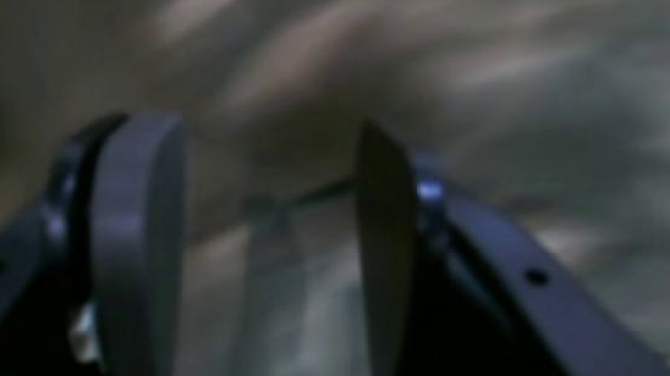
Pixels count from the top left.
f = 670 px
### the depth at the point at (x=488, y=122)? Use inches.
About 7.9 inches from the camera.

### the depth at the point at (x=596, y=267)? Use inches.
About 7.8 inches from the camera.

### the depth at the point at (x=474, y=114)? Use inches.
About 7.9 inches from the camera.

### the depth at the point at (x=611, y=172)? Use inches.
About 7.7 inches from the camera.

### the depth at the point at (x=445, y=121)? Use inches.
About 7.9 inches from the camera.

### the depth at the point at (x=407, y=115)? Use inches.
About 8.0 inches from the camera.

